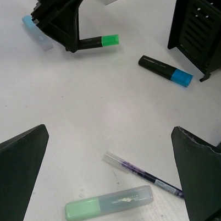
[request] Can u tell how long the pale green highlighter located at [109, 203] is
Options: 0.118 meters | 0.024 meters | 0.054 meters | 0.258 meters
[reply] 0.118 meters
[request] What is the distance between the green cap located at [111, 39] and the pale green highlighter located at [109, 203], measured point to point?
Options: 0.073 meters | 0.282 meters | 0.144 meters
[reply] 0.282 meters
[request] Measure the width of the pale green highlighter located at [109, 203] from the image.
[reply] 0.025 meters
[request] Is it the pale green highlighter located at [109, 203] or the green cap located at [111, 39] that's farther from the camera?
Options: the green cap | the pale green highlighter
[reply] the green cap
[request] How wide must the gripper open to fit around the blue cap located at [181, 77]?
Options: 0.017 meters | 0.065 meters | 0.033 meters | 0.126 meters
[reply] 0.033 meters
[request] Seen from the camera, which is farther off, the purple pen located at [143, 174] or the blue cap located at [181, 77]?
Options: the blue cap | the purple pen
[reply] the blue cap
